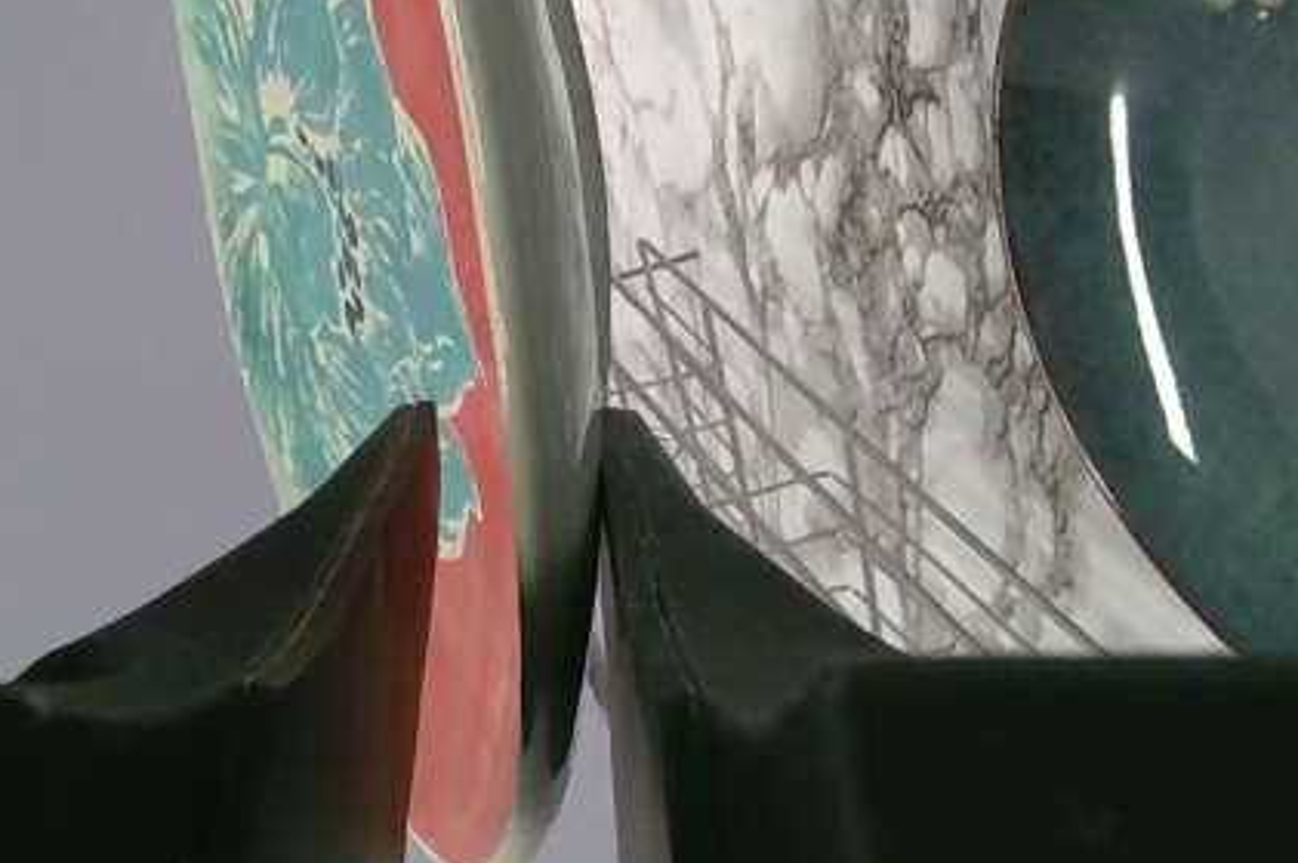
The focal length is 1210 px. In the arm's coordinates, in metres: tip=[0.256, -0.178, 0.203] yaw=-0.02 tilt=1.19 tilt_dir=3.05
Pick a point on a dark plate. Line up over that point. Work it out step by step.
Dark plate: at (1277, 47)
Where the gripper would land: right of the picture
Error right in the picture ≈ -0.044 m
Error up in the picture ≈ -0.019 m
Picture right, in the arm's axes = (cos(yaw), sin(yaw)) = (cos(-0.02), sin(-0.02)) = (1.000, -0.020)
Picture up, in the arm's axes = (-sin(yaw), cos(yaw)) = (0.020, 1.000)
Move = error right × picture right + error up × picture up = -0.044 × (1.000, -0.020) + (-0.019) × (0.020, 1.000) = (-0.044, -0.018) m
Goal = tip + move = (0.256, -0.178) + (-0.044, -0.018) = (0.212, -0.196) m
Distance to move = √((-0.044)² + (-0.018)²) = 0.048 m
Lined up before the move (within 0.02 m)? 0.048 ≥ 0.02, so no
